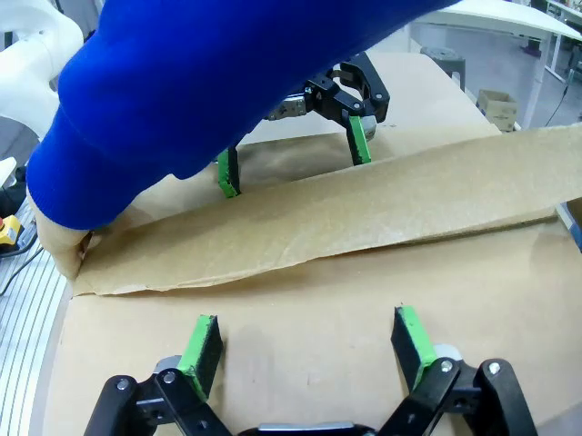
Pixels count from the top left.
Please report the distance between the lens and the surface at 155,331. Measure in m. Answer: About 0.162 m.
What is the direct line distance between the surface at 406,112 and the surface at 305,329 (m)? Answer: About 0.401 m.
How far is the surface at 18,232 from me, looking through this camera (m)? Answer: About 0.413 m.
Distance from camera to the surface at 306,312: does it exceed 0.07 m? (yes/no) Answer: Yes.
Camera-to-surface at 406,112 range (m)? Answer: About 0.443 m.
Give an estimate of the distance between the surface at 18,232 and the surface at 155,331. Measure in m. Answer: About 0.445 m.
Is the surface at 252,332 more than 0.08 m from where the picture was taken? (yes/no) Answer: Yes.
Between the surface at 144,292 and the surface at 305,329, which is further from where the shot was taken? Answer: The surface at 144,292.
